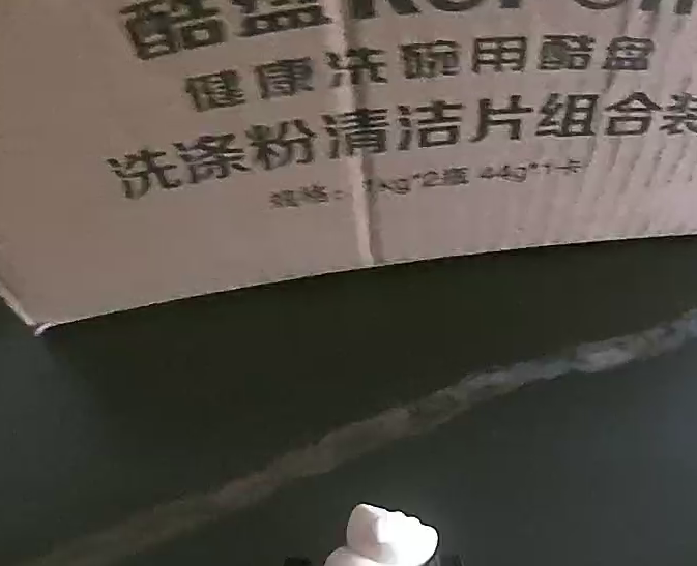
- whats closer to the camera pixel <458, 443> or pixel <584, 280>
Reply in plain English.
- Pixel <458, 443>, by the look of it.
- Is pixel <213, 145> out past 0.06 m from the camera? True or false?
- true
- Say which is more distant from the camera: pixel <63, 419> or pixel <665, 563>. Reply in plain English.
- Pixel <63, 419> is further.
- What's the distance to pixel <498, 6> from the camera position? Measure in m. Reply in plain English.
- Maybe 0.128 m.
